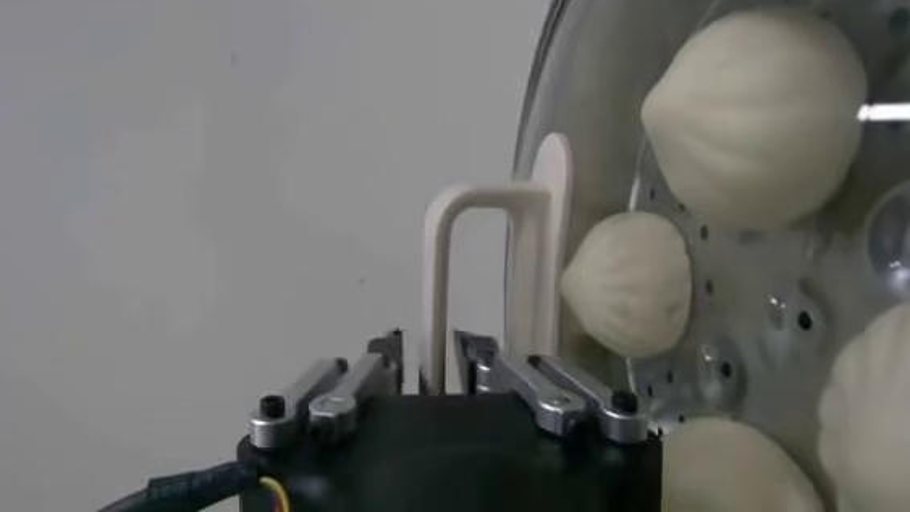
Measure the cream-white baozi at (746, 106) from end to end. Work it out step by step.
Physical size: about 6.7 cm
Edges: (676, 56), (844, 177)
Apparent size = sqrt((844 - 676)^2 + (177 - 56)^2) = 207 px
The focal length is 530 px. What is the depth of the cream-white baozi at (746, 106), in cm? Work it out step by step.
Distance = focal length * physical size / apparent size = 530 * 6.7 / 207 = 17.2 cm
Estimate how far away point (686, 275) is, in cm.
25.1
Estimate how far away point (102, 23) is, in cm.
52.8
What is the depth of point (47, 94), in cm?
53.6
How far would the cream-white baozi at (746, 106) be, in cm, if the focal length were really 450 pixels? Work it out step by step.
Distance = focal length * physical size / apparent size = 450 * 6.7 / 207 = 14.6 cm
